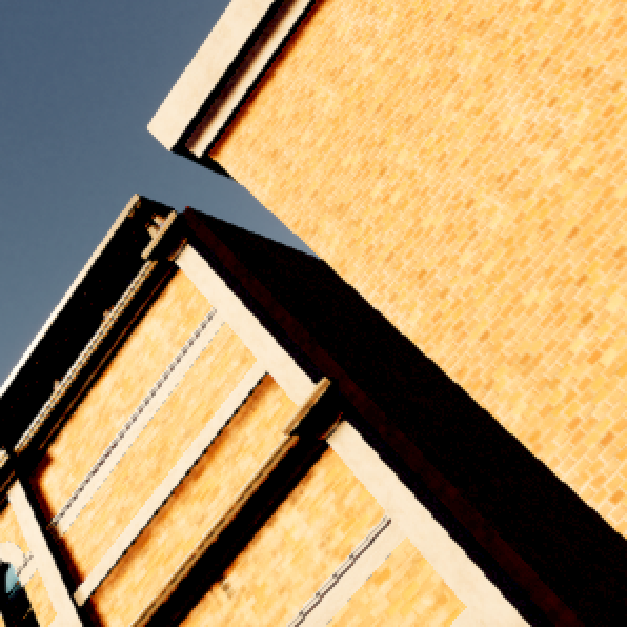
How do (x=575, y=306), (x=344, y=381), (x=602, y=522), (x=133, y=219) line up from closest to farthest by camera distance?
(x=575, y=306) → (x=344, y=381) → (x=133, y=219) → (x=602, y=522)

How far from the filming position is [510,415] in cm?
627

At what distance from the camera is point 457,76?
268 inches

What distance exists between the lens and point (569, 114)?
6266 mm

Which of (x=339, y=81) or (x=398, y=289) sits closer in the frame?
(x=398, y=289)

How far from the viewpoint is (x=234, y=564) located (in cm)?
735

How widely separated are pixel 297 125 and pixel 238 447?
143 inches

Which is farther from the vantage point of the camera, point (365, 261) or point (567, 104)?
point (365, 261)

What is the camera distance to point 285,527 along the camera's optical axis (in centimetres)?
713

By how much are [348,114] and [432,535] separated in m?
4.15

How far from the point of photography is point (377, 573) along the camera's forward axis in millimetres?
6635

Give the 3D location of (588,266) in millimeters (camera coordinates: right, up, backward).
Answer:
(2210, 458, -6091)

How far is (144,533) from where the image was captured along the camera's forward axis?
7.98m

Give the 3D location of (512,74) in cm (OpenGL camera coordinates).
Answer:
(187, 230, -654)

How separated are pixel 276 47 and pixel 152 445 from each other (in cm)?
498

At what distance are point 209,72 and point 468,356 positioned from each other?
15.0 ft

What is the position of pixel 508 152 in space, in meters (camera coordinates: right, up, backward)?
(1.77, 1.53, -6.49)

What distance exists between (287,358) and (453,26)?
12.5 ft

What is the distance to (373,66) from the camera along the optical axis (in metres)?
7.28

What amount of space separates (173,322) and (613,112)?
5063 mm

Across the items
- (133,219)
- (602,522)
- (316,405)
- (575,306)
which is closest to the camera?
(575,306)

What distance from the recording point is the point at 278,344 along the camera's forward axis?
7.23 metres

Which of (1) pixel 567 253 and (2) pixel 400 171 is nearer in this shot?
(1) pixel 567 253
